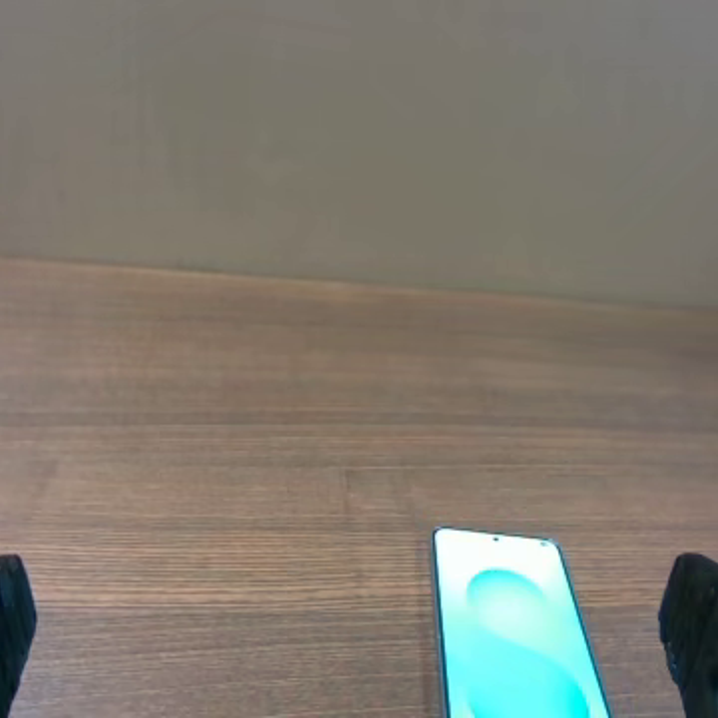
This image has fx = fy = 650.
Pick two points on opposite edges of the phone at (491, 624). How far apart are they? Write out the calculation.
Real span ≈ 7.0 cm
Edge pixels: (439, 628), (580, 619)
Span in pixels = √((580 - 439)² + (628 - 619)²) = 141 px
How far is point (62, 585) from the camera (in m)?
0.293
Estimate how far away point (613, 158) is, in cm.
61.4
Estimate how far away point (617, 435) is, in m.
0.462
